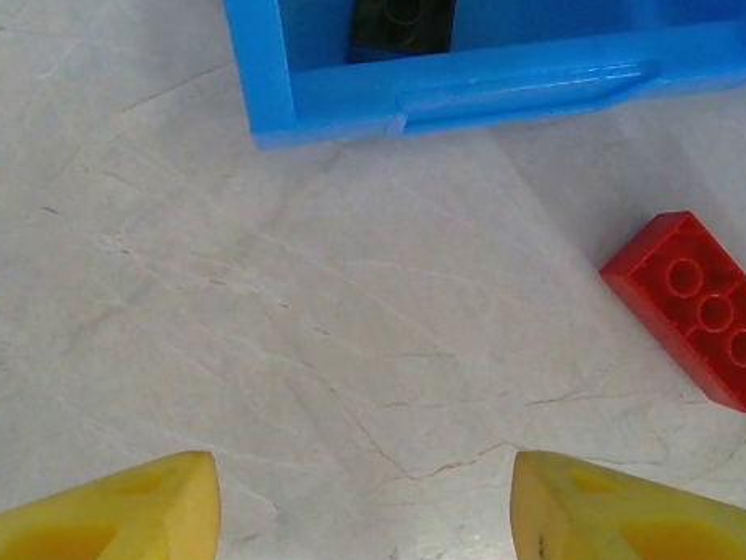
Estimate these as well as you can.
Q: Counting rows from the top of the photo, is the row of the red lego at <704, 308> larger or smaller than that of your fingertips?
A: The row number is smaller for the red lego at <704, 308>.
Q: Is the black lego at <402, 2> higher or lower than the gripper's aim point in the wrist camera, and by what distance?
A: Around 0.054 m up, I think.
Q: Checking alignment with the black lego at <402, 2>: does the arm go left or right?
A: From what I can see, right.
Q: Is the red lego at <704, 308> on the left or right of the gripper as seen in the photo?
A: Right.
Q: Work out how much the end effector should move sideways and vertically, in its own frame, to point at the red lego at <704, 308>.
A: It's 0.116 m right and 0.039 m down in the gripper's frame.
